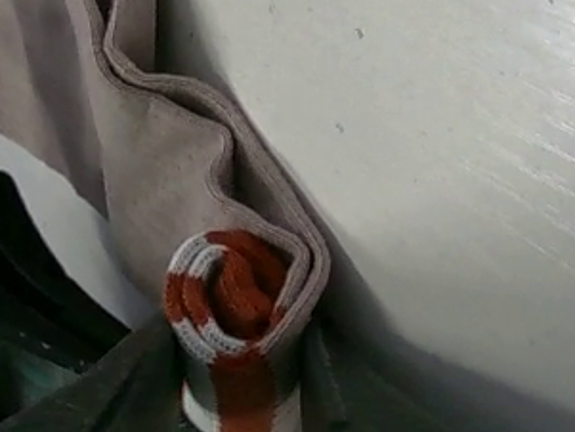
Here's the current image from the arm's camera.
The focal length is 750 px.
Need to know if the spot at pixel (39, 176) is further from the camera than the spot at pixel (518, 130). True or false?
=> true
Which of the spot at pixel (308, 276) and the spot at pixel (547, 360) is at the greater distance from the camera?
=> the spot at pixel (308, 276)
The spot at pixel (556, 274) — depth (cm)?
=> 9.2 centimeters
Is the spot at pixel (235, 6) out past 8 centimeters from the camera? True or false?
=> true
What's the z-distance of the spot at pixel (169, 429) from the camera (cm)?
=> 12.3 centimeters
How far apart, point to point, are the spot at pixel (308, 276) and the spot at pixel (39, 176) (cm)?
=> 23.2 centimeters
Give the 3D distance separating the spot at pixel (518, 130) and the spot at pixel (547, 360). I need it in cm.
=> 3.0 centimeters
